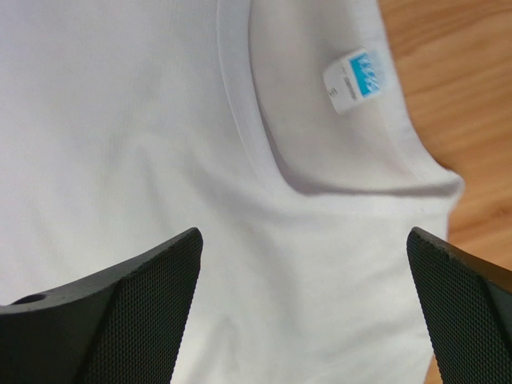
Measured against the claw, the light-blue neck label at <355, 79> lies right.
The fingertips would draw level with the light-blue neck label at <355, 79> after a forward move of 0.082 m.
